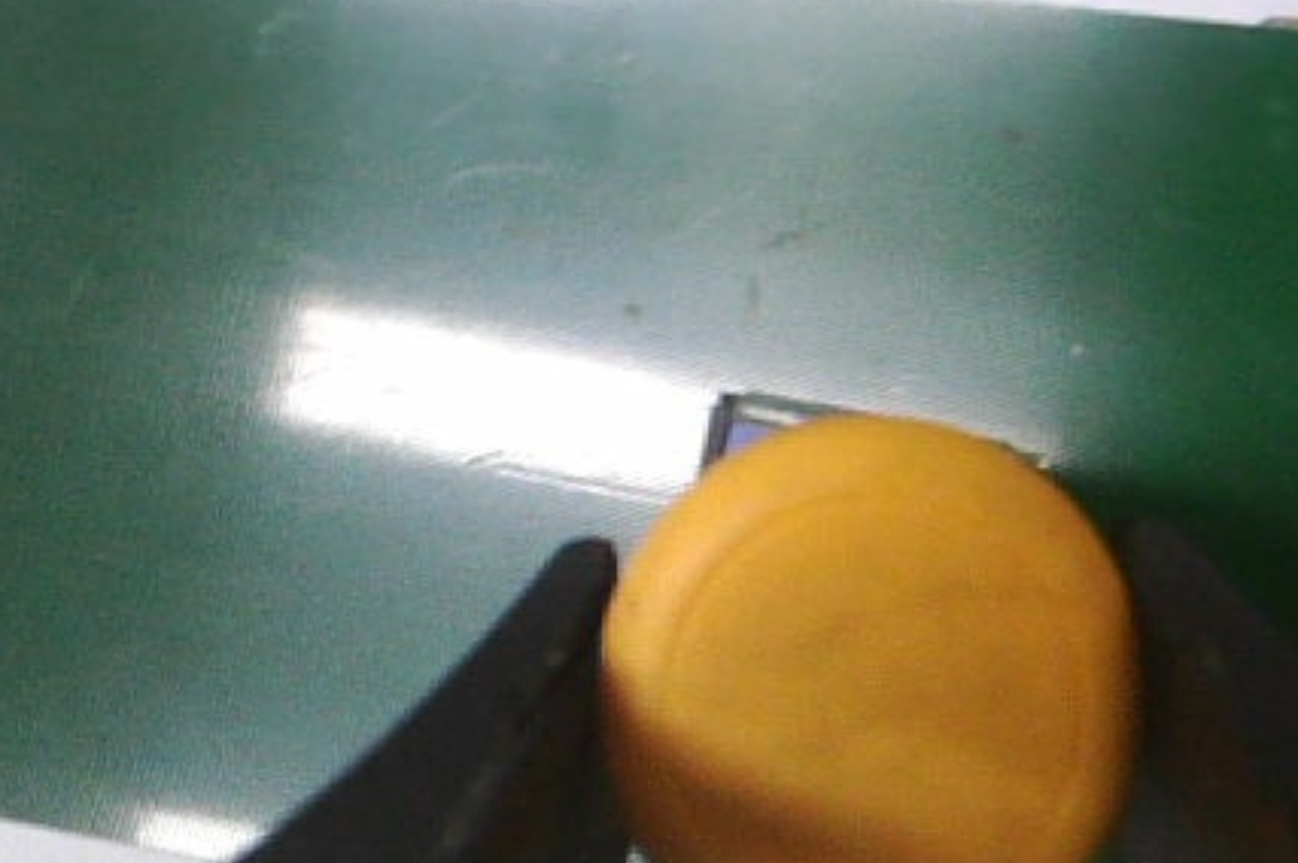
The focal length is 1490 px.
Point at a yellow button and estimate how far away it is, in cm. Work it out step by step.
Pixel: (870, 639)
Opposite edges: (606, 698), (1135, 698)
Apparent size = 1135 - 606 = 529 px
Real size ~ 3.4 cm
Depth = focal length * real size / apparent size = 1490 * 3.4 / 529 = 9.6 cm
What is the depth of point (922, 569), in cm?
9.5
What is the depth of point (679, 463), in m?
0.231
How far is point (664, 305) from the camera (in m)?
0.235
